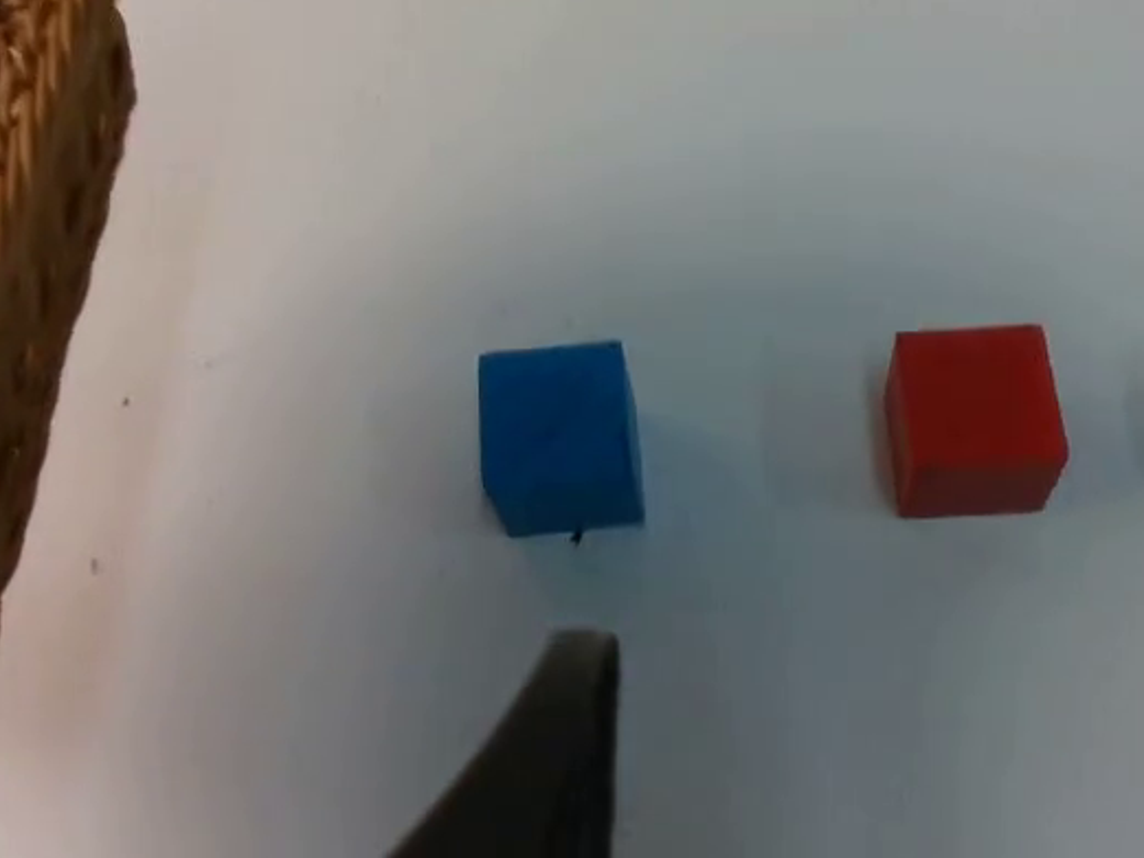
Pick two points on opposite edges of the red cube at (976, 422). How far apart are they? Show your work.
Real size ~ 6.1 cm
Edges: (970, 330), (982, 514)
Size in the image = sqrt((982 - 970)**2 + (514 - 330)**2) = 184 px
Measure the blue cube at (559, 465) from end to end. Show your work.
Real size ~ 6.3 cm
Edges: (549, 347), (566, 533)
Size in the image = sqrt((566 - 549)**2 + (533 - 347)**2) = 187 px
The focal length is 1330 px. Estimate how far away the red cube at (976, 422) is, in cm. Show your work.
Depth = focal length * real size / size in the image = 1330 * 6.1 / 184 = 44.1 cm
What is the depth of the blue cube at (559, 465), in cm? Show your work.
Depth = focal length * real size / size in the image = 1330 * 6.3 / 187 = 44.8 cm
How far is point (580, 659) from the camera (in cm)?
10.8
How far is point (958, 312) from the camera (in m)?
0.485
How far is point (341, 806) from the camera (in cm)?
41.5
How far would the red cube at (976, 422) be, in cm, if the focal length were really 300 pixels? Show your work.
Depth = focal length * real size / size in the image = 300 * 6.1 / 184 = 9.9 cm
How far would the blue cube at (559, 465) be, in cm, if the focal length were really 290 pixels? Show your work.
Depth = focal length * real size / size in the image = 290 * 6.3 / 187 = 9.8 cm
